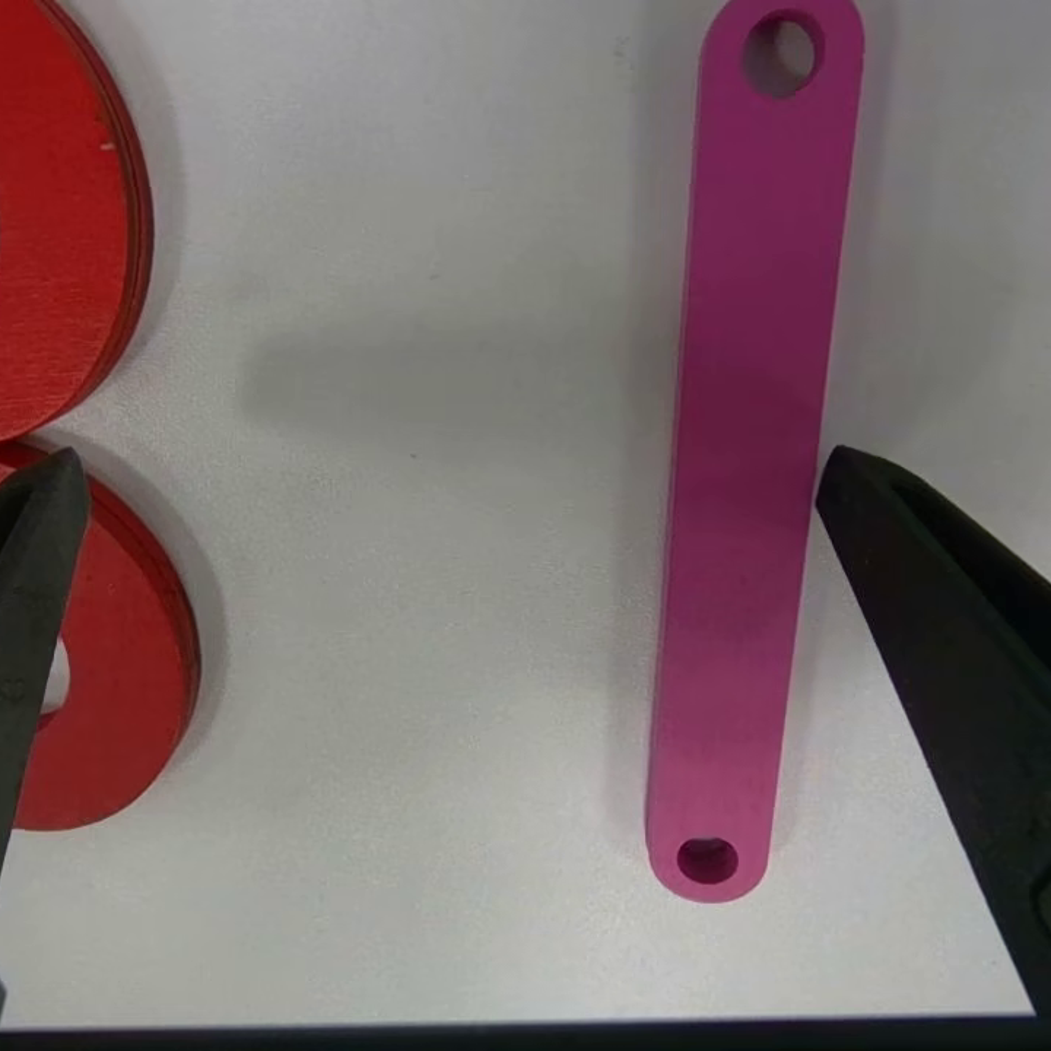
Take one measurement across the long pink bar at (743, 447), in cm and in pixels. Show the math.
Actual size ≈ 1.8 cm
Endpoints: (675, 440), (816, 455)
Apparent size = √((816 - 675)² + (455 - 440)²) = 142 px
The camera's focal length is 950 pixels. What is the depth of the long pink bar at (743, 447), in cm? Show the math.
Distance from the camera = focal length · actual size / apparent size = 950 · 1.8 / 142 = 12.0 cm
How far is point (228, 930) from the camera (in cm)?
17.7
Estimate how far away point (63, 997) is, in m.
0.19
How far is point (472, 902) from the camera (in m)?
0.16
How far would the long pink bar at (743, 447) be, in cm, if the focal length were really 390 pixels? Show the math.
Distance from the camera = focal length · actual size / apparent size = 390 · 1.8 / 142 = 4.9 cm
